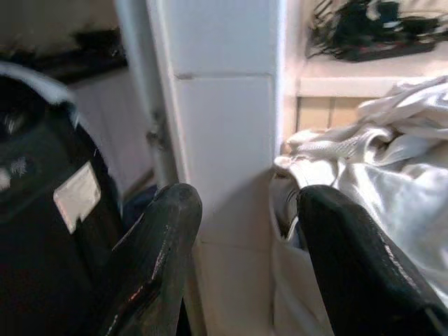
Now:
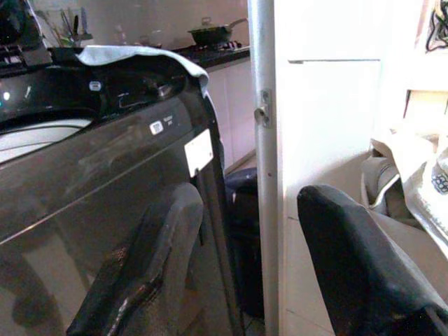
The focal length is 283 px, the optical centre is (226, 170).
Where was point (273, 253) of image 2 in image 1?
[192, 282]
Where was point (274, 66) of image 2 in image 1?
[160, 83]
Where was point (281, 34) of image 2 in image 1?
[162, 46]
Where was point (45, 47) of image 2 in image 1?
out of view
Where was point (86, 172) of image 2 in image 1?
out of view
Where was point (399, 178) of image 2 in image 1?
hidden
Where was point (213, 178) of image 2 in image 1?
[105, 221]
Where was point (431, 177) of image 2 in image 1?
hidden
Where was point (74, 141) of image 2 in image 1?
out of view
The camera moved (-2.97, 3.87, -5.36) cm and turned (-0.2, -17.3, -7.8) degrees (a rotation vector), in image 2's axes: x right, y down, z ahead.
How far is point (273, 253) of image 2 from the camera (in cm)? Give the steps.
Same point in image 1: (192, 282)
Lens distortion: small
Corrected for the turn = (192, 282) rotated by (0.2, 17.3, 7.8) degrees = (263, 281)
Parallax in y = 281 - 253 = 28 px
Pixels from centre = 281 - 170 = 111 px
Depth = (focal length · move down - pixels from centre · move ahead) / parallax = (283 · 3.87 - 111 · (-5.36)) / 28 = (1095.21 - (-594.96)) / 28 = 1690.17 / 28 = 60.4 cm
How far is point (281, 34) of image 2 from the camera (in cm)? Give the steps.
Same point in image 1: (162, 46)
Lens distortion: small
Corrected for the turn = (162, 46) rotated by (0.2, 17.3, 7.8) degrees = (265, 45)
Parallax in x = 265 - 281 = -16 px
Pixels from centre = 265 - 226 = 39 px
Depth = (focal length · move right - pixels from centre · move ahead) / parallax = (283 · (-2.97) - 39 · (-5.36)) / (-16) = (-840.51 - (-209.04)) / (-16) = -631.47 / (-16) = 39.5 cm
